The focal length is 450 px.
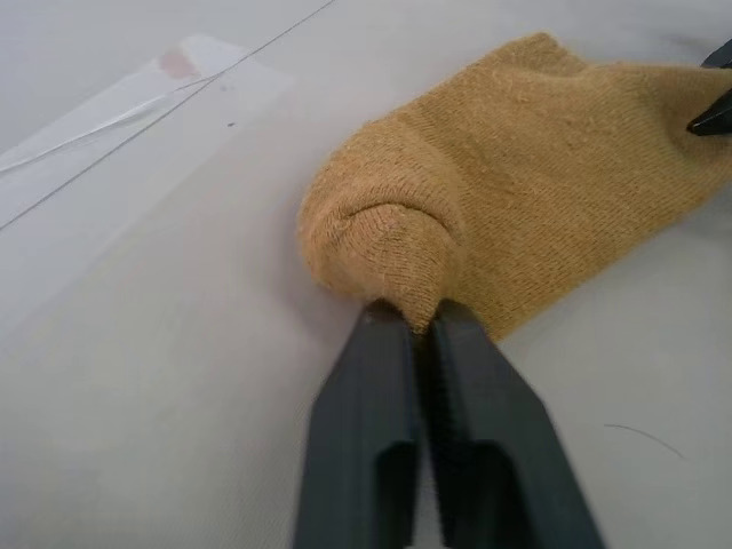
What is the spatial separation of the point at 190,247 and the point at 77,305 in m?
0.030

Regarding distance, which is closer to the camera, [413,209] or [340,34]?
[413,209]

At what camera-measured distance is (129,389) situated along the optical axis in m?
0.095

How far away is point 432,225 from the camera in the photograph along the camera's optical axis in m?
0.089

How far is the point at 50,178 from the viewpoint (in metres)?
0.132

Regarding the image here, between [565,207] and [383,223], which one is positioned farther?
[565,207]

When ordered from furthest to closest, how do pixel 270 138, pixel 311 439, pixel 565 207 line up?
1. pixel 270 138
2. pixel 565 207
3. pixel 311 439

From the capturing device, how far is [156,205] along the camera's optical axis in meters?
0.128

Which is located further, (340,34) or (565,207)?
(340,34)

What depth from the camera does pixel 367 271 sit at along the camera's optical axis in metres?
0.085

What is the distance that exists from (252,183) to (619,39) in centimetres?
17.4

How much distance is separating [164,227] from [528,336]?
0.100 meters

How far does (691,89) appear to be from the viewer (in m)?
0.136

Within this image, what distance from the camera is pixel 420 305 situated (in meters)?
0.079

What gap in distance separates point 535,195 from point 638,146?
4.1 centimetres

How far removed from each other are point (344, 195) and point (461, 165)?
43 millimetres

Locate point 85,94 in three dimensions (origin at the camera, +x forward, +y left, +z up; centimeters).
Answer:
(15.7, 10.0, 6.5)

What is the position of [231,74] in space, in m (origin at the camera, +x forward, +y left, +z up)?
(0.169, 0.052, 0.077)

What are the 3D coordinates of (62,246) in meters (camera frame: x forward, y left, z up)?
(0.118, 0.081, 0.008)

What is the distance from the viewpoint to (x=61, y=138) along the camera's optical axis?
5.60 inches

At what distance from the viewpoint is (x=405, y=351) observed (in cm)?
7.0

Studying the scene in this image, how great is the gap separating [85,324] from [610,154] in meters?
0.144

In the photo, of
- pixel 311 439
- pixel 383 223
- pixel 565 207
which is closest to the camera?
pixel 311 439
